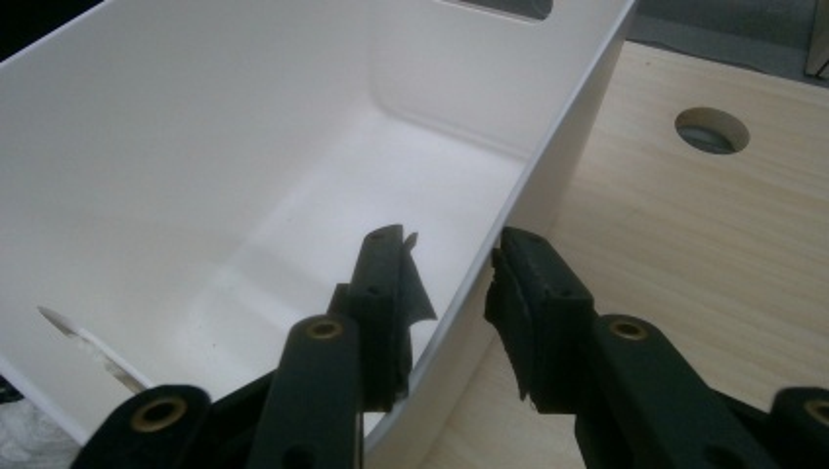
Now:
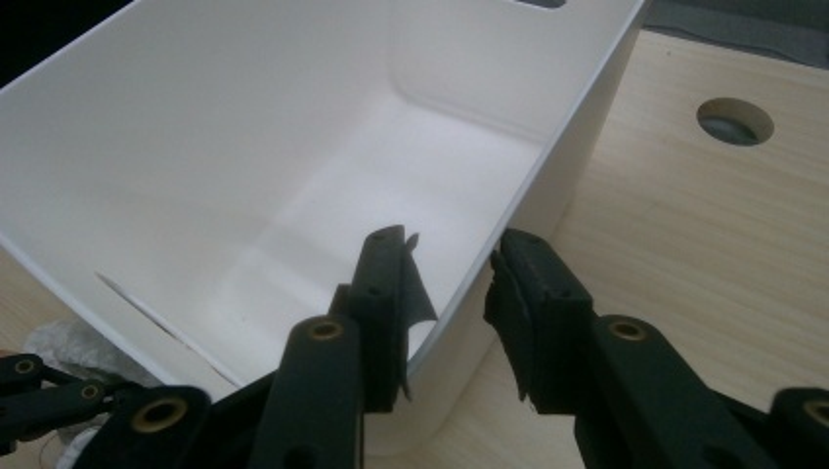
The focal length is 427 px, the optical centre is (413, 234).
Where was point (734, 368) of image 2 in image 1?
[711, 376]
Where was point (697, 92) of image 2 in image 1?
[675, 102]
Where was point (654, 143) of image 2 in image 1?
[632, 151]
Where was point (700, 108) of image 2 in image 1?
[679, 117]
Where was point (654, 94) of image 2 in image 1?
[632, 103]
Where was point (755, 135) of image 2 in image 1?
[731, 144]
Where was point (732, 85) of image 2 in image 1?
[708, 94]
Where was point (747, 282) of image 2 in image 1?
[724, 289]
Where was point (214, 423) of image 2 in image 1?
on the gripper
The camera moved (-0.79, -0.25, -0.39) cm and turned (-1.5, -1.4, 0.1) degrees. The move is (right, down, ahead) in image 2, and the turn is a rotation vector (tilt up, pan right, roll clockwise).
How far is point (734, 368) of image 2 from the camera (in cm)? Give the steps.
In image 1: (711, 376)
Lens distortion: small
With the camera's turn undone = (711, 376) rotated by (1.5, 1.4, -0.1) degrees = (724, 366)
Shift in x = 724 - 734 = -10 px
Pixels from centre = 724 - 413 = 311 px
Depth = (focal length * move right - pixels from centre * move ahead) / shift = (427 * (-0.79) - 311 * (-0.39)) / (-10) = (-337.33 - (-121.29)) / (-10) = -216.04 / (-10) = 21.6 cm
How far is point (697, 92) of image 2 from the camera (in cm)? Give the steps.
In image 1: (675, 102)
Lens distortion: small
With the camera's turn undone = (675, 102) rotated by (1.5, 1.4, -0.1) degrees = (692, 87)
Shift in x = 692 - 697 = -5 px, too small to triangulate
Depth by eye: about 32.2 cm
